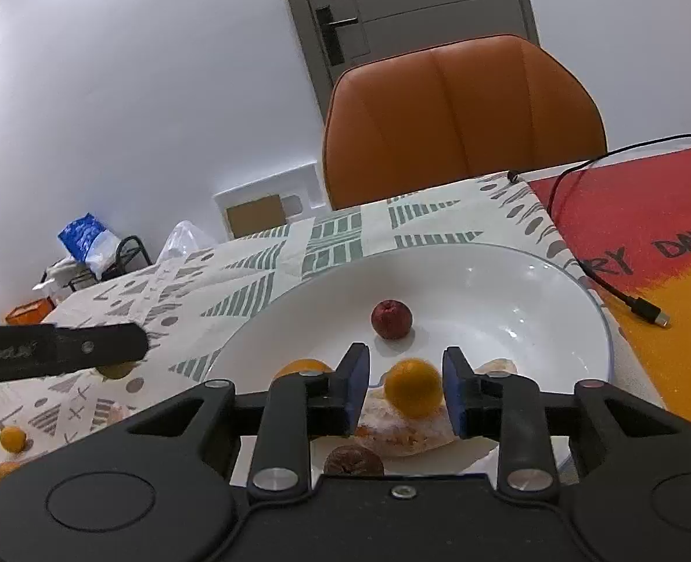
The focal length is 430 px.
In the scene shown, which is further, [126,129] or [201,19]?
[126,129]

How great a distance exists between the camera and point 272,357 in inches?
10.18

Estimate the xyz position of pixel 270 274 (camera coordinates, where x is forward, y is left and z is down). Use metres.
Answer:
(0.402, 0.070, -0.005)

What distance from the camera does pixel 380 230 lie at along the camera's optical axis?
0.413 m

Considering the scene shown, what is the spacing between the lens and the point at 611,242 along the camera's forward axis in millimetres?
287

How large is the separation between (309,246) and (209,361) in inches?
6.67

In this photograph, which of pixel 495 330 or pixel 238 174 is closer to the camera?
pixel 495 330

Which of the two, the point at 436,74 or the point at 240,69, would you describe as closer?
the point at 436,74

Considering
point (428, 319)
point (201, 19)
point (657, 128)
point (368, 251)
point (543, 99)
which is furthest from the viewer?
point (201, 19)

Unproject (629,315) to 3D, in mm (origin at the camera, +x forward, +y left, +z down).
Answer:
(217, -166, 24)

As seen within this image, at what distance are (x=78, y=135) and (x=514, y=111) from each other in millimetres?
1899

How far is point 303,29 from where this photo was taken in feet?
4.680

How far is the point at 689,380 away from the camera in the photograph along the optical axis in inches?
6.34

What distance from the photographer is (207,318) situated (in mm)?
368

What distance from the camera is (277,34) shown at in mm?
1442

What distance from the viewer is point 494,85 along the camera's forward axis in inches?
25.92

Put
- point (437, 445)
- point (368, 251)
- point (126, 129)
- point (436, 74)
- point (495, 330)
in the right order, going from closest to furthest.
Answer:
point (437, 445) < point (495, 330) < point (368, 251) < point (436, 74) < point (126, 129)

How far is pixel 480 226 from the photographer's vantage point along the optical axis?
0.356 meters

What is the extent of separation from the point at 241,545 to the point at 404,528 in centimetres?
2.1

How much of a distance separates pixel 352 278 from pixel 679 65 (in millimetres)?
895

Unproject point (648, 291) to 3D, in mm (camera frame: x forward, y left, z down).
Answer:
(226, -190, 10)

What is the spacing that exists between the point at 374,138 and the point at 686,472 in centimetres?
67.2

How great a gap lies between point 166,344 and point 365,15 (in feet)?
4.841
